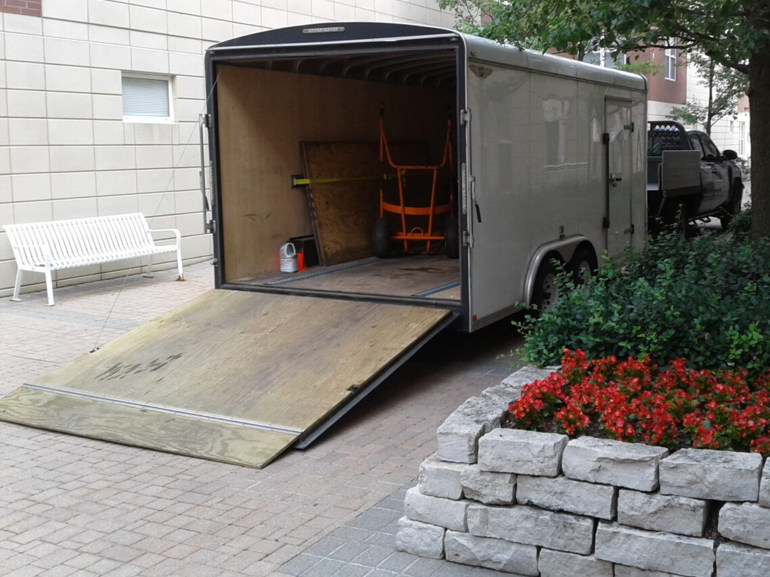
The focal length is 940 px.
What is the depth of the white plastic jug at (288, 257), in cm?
906.2
